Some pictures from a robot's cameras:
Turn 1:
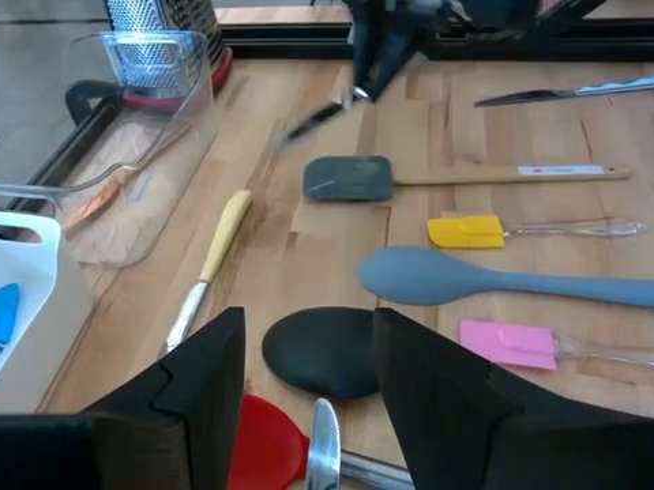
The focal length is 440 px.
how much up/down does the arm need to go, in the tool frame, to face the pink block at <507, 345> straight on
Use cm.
Down: 11.0 centimeters.
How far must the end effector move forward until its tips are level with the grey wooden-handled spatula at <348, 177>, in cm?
33.4 centimeters.
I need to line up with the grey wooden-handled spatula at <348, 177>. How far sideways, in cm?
Right: 6.6 centimeters.
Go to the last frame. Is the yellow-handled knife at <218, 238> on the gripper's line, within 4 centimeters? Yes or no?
No.
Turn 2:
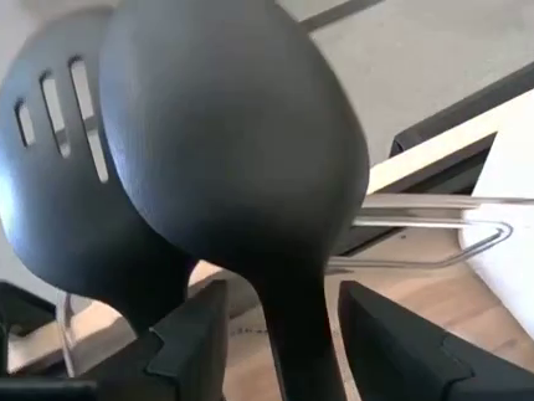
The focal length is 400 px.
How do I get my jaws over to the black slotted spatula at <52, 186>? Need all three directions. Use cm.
Left: 6.4 centimeters; up: 2.8 centimeters; forward: 1.0 centimeters.
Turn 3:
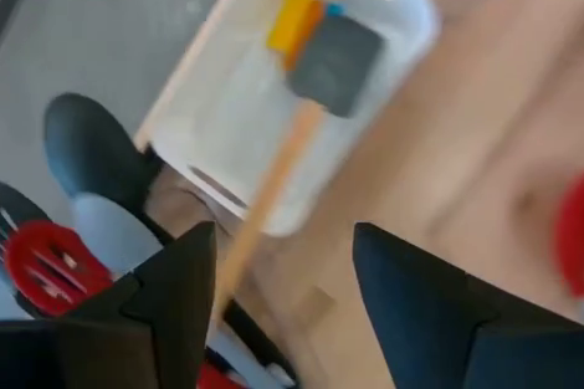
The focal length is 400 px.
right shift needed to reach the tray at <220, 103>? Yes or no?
No.
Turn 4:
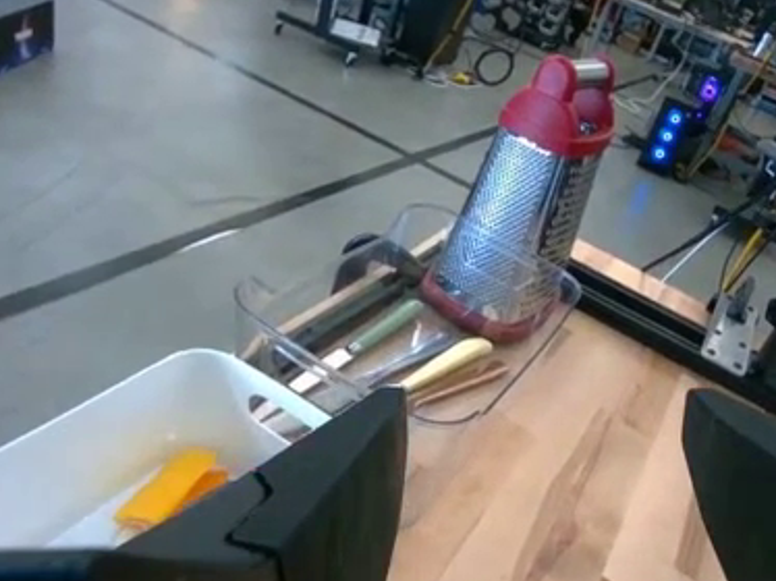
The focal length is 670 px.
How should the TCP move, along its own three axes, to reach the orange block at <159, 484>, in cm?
Left: 20.1 centimeters; down: 17.7 centimeters; forward: 22.9 centimeters.
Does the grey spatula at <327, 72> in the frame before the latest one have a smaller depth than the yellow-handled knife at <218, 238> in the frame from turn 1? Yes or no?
Yes.
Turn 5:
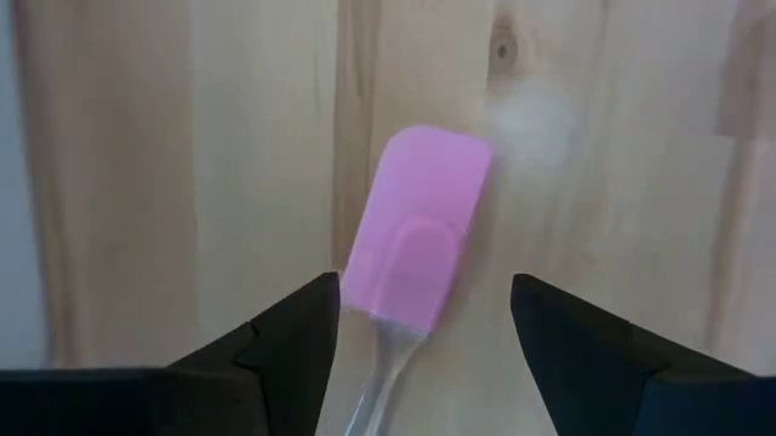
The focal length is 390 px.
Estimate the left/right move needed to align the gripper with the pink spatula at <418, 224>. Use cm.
Left: 0.2 centimeters.
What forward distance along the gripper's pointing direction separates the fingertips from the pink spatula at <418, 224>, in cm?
1.8 centimeters.
